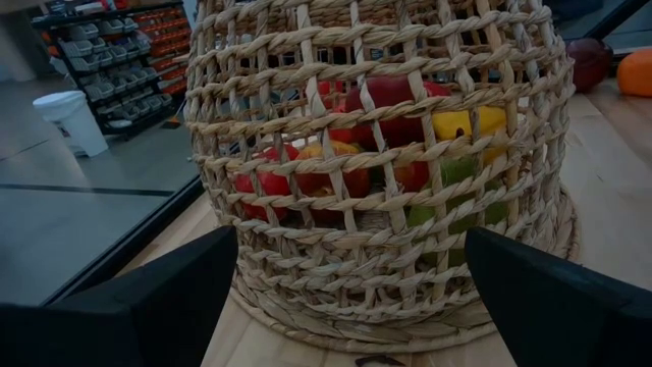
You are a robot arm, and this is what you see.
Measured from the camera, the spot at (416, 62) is 6.6 inches away.
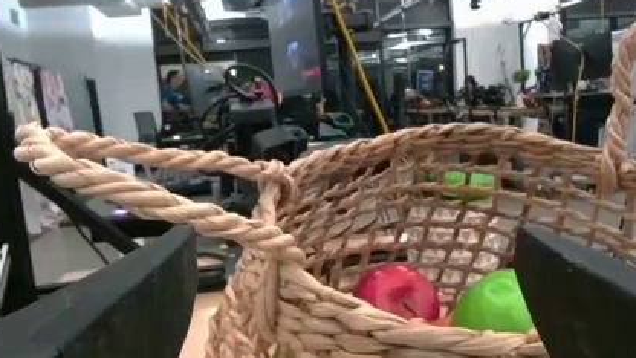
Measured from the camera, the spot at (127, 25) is 221.1 inches away.
